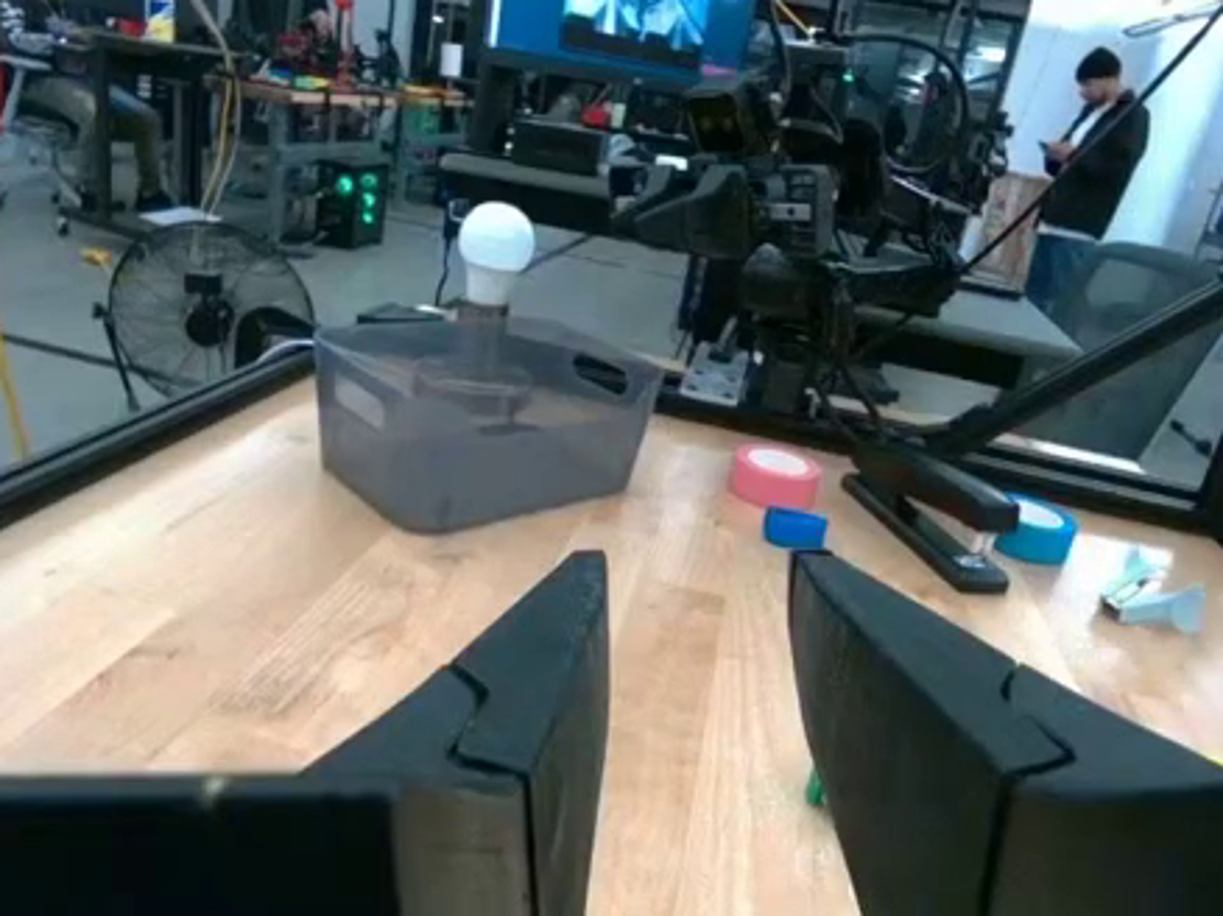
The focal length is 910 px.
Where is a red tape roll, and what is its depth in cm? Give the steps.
Location: (774, 481)
Opposite edges: (732, 469), (817, 486)
Span in the image = sqrt((817 - 732)**2 + (486 - 469)**2) = 87 px
True span ~ 5.8 cm
Depth = focal length * true span / span in the image = 910 * 5.8 / 87 = 60.7 cm
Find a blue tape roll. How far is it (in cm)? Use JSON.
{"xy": [1040, 543], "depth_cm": 60.3}
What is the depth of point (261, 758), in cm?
32.5
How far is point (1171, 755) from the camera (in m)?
0.060
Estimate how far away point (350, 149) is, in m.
4.556
